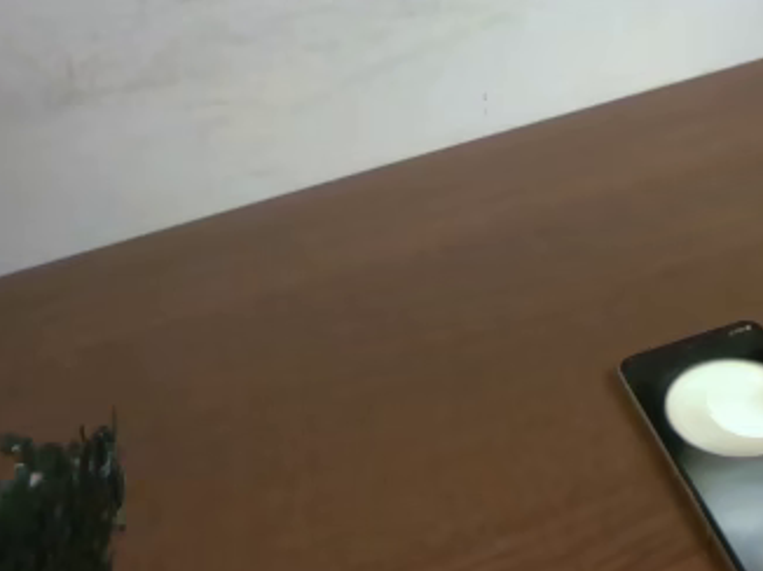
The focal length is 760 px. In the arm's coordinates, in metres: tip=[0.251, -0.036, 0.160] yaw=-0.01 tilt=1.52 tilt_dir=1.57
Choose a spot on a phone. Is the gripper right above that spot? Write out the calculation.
Phone: at (750, 487)
Where the gripper would land: below the image
Gap right in the image ≈ 0.066 m
Gap up in the image ≈ 0.134 m
Image right, in the arm's axes = (cos(yaw), sin(yaw)) = (cos(-0.01), sin(-0.01)) = (1.000, -0.010)
Image up, in the arm's axes = (-sin(yaw), cos(yaw)) = (0.010, 1.000)
Move = gap right × image right + gap up × image up = 0.066 × (1.000, -0.010) + 0.134 × (0.010, 1.000) = (0.067, 0.133) m
New position = tip + move = (0.251, -0.036) + (0.067, 0.133) = (0.318, 0.097) m
Distance to move = √(0.067² + 0.133²) = 0.149 m
Lined up (within 0.02 m)? 0.149 ≥ 0.02, so no
